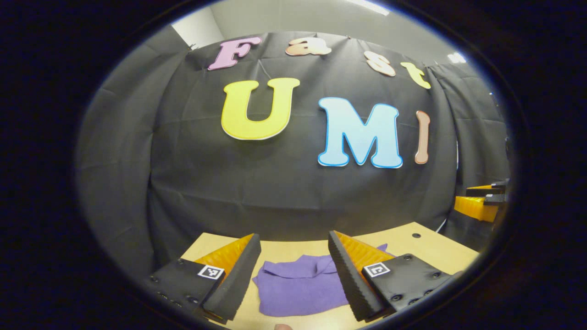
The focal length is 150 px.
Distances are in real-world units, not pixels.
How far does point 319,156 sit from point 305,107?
25.1cm

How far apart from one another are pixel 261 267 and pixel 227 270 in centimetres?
47.0

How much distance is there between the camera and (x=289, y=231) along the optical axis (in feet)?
1.978

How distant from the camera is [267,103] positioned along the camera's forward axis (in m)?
0.599

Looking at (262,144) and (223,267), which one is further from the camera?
(262,144)

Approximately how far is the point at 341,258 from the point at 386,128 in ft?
2.251

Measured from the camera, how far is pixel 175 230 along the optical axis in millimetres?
609

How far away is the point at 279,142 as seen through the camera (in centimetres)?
58.7

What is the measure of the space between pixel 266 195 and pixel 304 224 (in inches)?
8.80

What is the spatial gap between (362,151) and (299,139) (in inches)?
10.88

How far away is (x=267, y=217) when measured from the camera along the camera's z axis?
597mm

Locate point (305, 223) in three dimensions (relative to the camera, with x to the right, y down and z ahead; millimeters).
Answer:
(56, 271, 601)

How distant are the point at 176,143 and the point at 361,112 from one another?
3.080 ft

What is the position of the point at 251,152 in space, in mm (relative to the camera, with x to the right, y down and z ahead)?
(-173, -76, 587)

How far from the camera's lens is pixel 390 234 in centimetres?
57.9

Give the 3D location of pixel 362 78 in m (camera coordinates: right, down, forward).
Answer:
(0.368, -0.546, 0.572)

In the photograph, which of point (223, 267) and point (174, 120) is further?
point (174, 120)

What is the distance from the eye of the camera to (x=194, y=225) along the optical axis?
606 mm

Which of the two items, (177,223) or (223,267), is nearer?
(223,267)

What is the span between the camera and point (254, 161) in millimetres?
588

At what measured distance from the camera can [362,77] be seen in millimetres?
572
